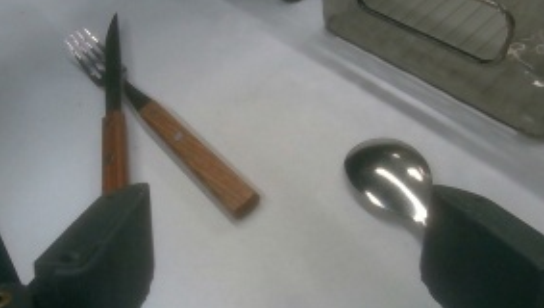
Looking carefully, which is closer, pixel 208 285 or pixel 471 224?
pixel 471 224

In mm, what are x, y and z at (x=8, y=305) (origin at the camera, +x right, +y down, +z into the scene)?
(-39, 23, 59)

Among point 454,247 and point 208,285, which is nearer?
point 454,247

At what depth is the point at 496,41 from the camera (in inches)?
9.73

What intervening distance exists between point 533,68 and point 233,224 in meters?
0.149

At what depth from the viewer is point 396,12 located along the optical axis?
0.276 meters

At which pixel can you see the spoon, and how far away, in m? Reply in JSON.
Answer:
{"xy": [389, 181], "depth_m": 0.208}

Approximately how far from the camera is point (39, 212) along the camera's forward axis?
0.765ft

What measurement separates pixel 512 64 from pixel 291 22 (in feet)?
0.487

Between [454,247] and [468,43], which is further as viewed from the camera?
[468,43]

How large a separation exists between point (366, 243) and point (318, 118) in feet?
0.261

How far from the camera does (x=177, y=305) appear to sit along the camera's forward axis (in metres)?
0.188

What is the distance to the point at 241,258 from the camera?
7.74 inches

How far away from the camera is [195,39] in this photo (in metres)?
0.301

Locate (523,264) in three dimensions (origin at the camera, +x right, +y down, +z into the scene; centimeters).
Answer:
(4.2, 1.8, 7.0)

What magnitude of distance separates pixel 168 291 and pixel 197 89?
13.2 centimetres

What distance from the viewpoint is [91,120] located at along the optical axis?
0.271 metres

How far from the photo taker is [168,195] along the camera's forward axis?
226 millimetres
